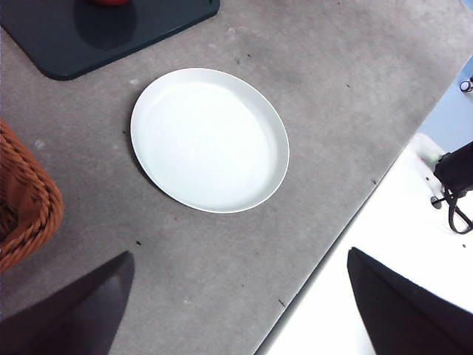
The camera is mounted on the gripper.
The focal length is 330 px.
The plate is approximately 19 cm in width.
